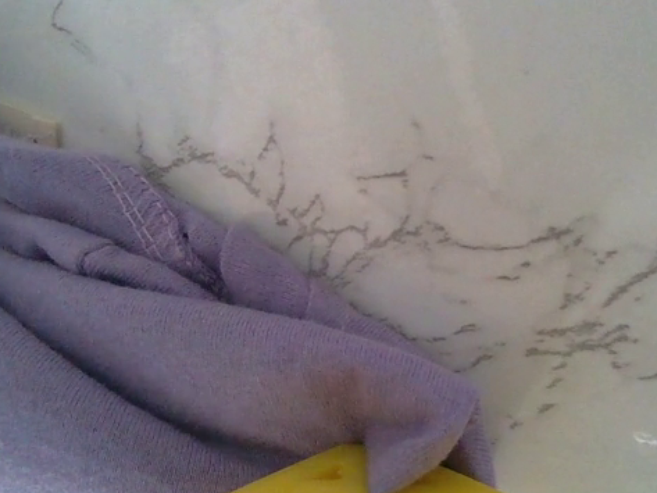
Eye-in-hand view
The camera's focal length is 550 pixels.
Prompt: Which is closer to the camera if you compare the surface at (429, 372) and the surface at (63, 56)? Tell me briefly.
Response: The surface at (429, 372), I think.

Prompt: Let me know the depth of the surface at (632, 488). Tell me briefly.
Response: Approximately 0.079m.

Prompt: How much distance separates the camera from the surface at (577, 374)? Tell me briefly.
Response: 0.078m or so.

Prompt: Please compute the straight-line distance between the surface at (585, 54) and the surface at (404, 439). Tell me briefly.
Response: About 0.058m.

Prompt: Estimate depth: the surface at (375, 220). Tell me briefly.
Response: About 0.085m.

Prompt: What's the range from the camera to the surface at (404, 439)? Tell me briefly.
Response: Somewhere near 0.080m.

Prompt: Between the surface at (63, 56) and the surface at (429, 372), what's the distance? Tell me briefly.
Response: Close to 0.086m.

